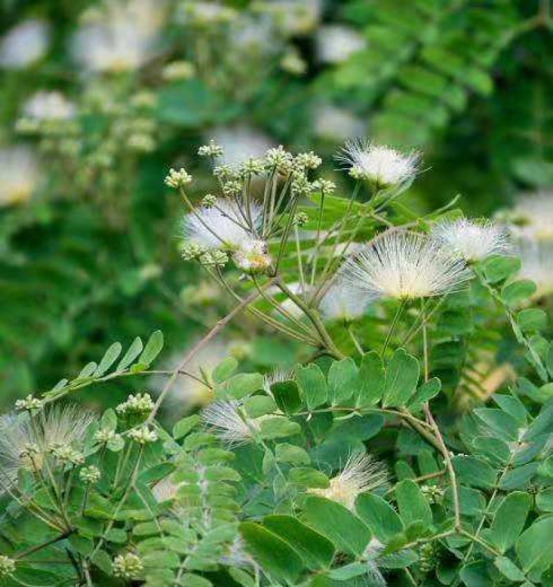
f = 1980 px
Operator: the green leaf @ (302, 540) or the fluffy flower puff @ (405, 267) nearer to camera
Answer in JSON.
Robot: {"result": "green leaf"}
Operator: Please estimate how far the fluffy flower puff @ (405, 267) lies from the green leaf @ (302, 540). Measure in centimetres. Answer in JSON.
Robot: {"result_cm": 16.2}
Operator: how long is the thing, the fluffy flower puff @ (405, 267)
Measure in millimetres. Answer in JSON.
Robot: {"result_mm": 54}
